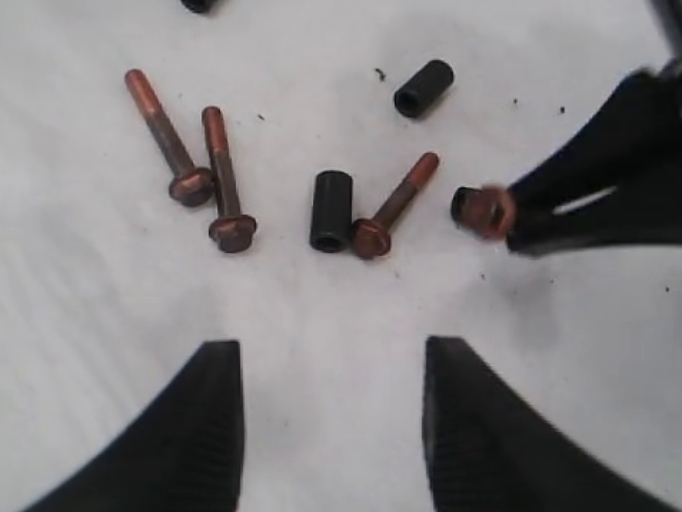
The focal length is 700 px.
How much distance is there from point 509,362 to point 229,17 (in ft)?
0.710

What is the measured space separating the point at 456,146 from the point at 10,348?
0.228 m

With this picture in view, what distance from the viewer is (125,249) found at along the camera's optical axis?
0.909 feet

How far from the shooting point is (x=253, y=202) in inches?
12.11

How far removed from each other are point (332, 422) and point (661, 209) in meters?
0.139

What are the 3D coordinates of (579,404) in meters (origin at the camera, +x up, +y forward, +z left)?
(-0.063, 0.316, -0.103)

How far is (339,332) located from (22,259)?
12.5 cm

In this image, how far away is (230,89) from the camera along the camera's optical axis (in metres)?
0.333

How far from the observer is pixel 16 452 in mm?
233

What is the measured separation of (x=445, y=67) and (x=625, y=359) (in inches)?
6.60

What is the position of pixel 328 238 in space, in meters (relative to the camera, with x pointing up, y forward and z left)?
(0.008, 0.309, 0.006)

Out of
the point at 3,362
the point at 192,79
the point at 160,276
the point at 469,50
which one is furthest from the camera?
the point at 469,50

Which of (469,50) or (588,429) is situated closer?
(588,429)

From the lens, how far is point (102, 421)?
0.246 meters

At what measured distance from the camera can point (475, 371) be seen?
0.340ft

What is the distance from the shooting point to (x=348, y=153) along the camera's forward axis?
338mm

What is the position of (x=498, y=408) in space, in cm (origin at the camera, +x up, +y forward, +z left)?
(-1.9, 9.3, -2.0)

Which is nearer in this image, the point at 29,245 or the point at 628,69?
the point at 29,245

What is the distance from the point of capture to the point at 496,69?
15.89 inches

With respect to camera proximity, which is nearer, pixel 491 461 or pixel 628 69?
pixel 491 461

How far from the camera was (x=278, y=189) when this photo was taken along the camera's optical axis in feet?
1.034

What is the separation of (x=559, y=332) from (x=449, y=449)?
244mm

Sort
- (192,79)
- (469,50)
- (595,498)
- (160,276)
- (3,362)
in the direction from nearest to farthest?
(595,498) → (3,362) → (160,276) → (192,79) → (469,50)
